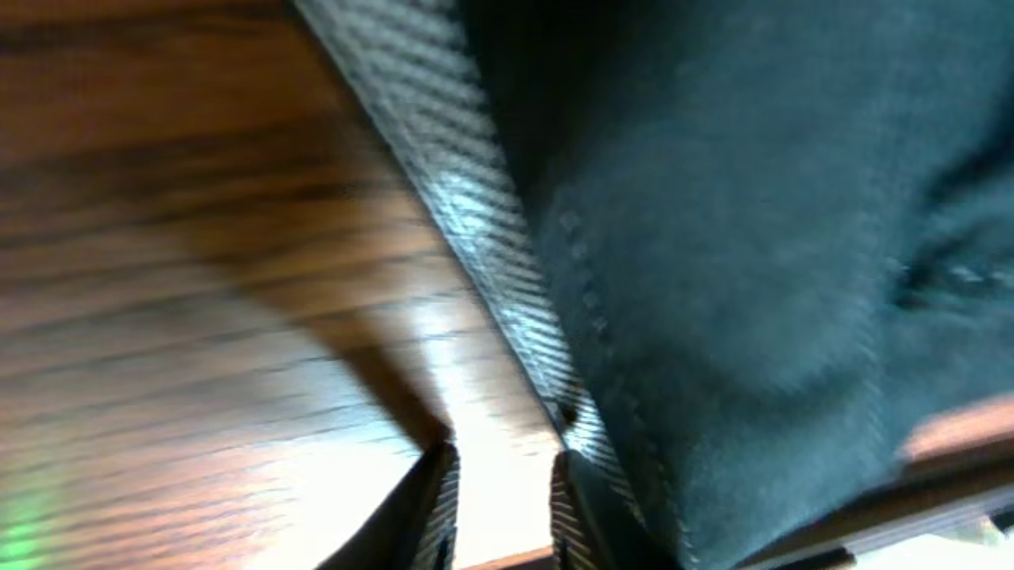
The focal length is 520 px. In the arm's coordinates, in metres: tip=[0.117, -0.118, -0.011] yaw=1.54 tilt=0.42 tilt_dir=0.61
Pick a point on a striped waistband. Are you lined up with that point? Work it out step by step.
Striped waistband: pixel (474, 238)
Spot straight below the gripper: (497, 442)
Offset right in the image ~ -0.003 m
Offset up in the image ~ 0.053 m
Image right, in the arm's axes = (cos(yaw), sin(yaw)) = (cos(1.54), sin(1.54)) = (0.031, 1.000)
Image up, in the arm's axes = (-sin(yaw), cos(yaw)) = (-1.000, 0.031)
Move = offset right * image right + offset up * image up = -0.003 * (0.031, 1.000) + 0.053 * (-1.000, 0.031) = (-0.053, -0.001) m
Goal = tip + move = (0.117, -0.118) + (-0.053, -0.001) = (0.064, -0.119) m
Distance to move = sqrt((-0.053)**2 + (-0.001)**2) = 0.053 m
Lined up (within 0.02 m)? 0.053 >= 0.02, so no
